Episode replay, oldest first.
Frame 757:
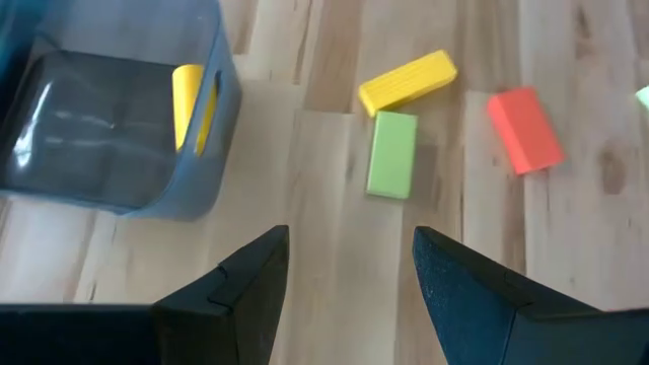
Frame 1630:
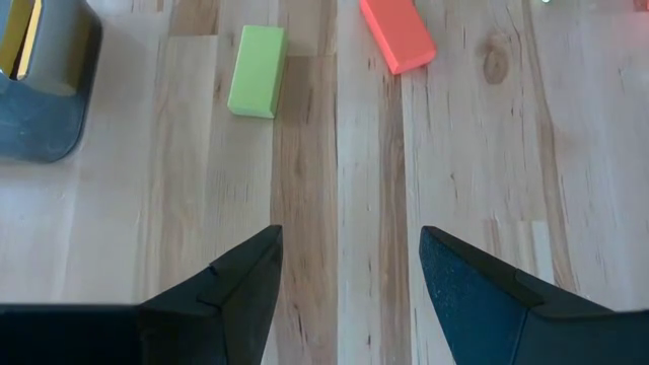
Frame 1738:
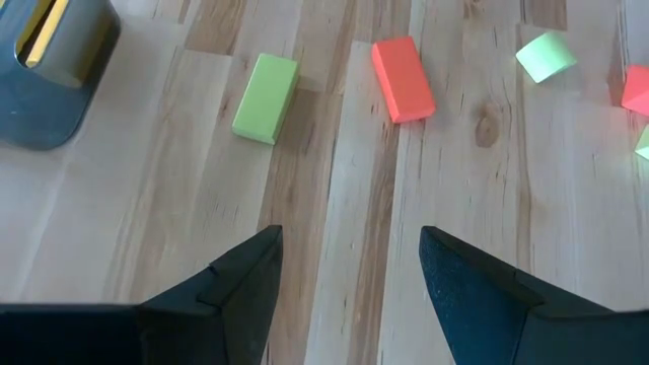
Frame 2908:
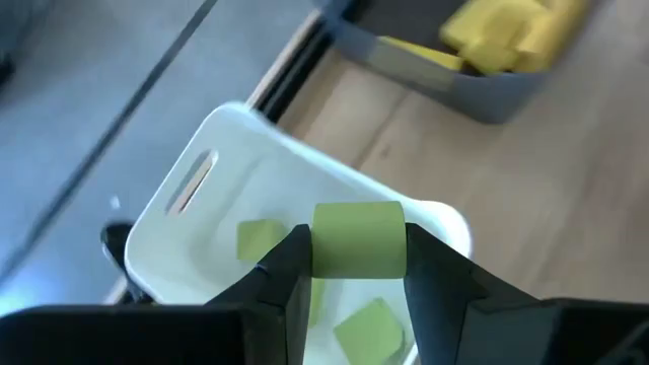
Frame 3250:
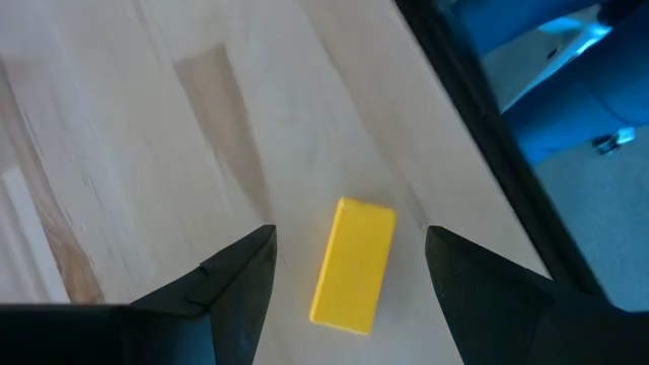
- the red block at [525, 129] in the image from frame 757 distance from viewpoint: 23.4 cm.
